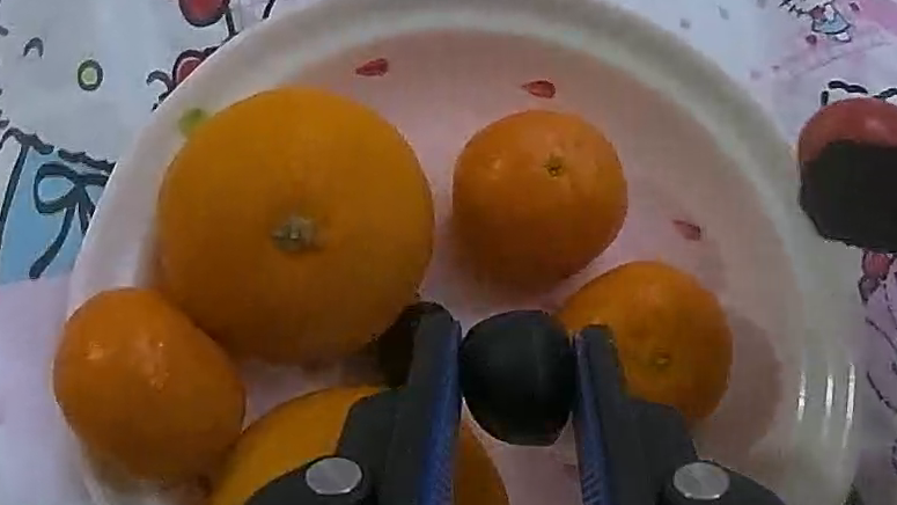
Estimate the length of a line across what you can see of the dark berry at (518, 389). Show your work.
Physical span ≈ 2.3 cm
Edge pixels: (518, 312), (518, 445)
Span in the image = 445 - 312 = 133 px
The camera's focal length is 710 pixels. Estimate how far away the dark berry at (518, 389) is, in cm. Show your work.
Distance from the camera = focal length × physical span / span in the image = 710 × 2.3 / 133 = 12.3 cm
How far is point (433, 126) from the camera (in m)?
0.196
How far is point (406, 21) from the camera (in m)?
0.192
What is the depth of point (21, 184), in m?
0.161
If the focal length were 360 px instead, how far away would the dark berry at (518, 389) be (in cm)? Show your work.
Distance from the camera = focal length × physical span / span in the image = 360 × 2.3 / 133 = 6.2 cm
